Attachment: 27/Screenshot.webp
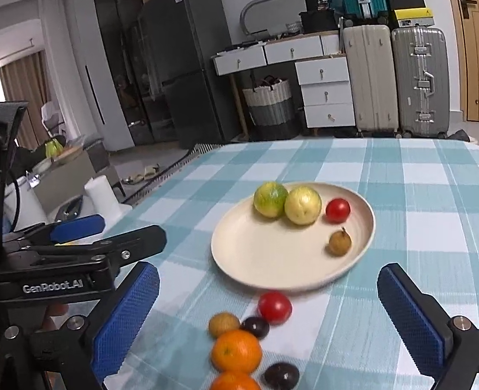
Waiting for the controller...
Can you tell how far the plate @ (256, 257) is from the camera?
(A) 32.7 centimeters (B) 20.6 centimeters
(A) 32.7 centimeters

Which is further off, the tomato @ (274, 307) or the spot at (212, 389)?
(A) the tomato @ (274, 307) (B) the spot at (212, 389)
(A) the tomato @ (274, 307)

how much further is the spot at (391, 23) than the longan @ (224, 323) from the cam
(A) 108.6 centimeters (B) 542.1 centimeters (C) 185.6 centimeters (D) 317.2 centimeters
(A) 108.6 centimeters

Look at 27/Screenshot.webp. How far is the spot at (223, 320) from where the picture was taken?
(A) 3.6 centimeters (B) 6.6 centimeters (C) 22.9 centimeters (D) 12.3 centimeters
(C) 22.9 centimeters

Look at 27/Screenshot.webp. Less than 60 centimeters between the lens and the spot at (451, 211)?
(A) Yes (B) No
(A) Yes

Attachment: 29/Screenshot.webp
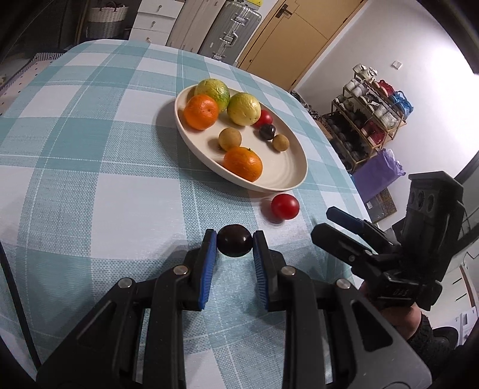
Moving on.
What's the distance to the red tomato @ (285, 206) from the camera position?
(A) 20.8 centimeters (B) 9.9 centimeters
(A) 20.8 centimeters

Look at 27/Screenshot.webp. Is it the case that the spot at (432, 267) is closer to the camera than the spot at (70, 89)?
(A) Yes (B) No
(A) Yes

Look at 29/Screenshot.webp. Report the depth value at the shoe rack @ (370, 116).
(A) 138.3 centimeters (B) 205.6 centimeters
(A) 138.3 centimeters

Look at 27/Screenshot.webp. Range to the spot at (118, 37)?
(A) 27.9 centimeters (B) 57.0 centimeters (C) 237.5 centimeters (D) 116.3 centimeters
(C) 237.5 centimeters

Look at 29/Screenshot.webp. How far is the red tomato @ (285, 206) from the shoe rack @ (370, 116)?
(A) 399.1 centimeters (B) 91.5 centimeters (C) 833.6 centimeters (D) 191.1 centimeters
(D) 191.1 centimeters

